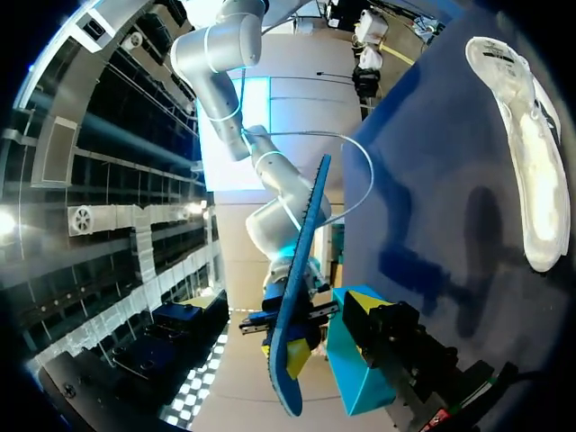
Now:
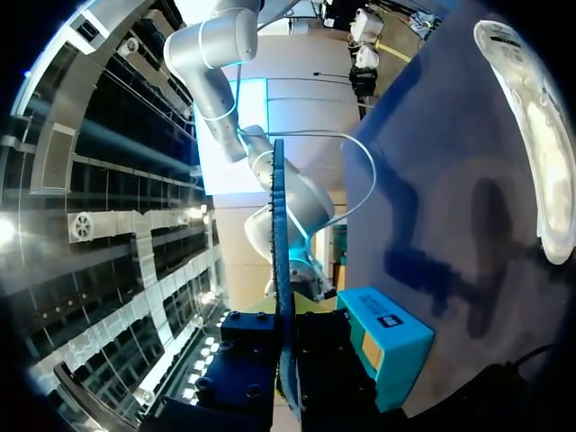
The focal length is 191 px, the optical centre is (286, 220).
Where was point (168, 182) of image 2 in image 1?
[169, 177]
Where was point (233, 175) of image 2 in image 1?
[235, 171]
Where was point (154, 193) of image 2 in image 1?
[154, 188]
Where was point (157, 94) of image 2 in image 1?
[160, 88]
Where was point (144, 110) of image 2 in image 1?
[147, 105]
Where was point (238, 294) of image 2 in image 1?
[236, 290]
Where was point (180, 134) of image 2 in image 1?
[182, 129]
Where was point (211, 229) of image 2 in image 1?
[210, 225]
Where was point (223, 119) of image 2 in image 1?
[228, 120]
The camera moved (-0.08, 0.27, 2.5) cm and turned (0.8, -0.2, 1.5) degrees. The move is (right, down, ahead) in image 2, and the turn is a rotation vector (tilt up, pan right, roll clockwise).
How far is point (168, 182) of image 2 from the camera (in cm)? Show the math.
Match in image 1: (169, 177)
Lens distortion: too large to triangulate
Depth ≈ 446.0 cm
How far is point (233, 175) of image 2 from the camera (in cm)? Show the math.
Match in image 1: (235, 171)
Lens distortion: small
With the camera's turn undone = (235, 171) rotated by (-0.8, 0.2, -1.5) degrees = (235, 175)
Parallax in x = 235 − 233 = 2 px, too small to triangulate
Depth ≈ 164.6 cm
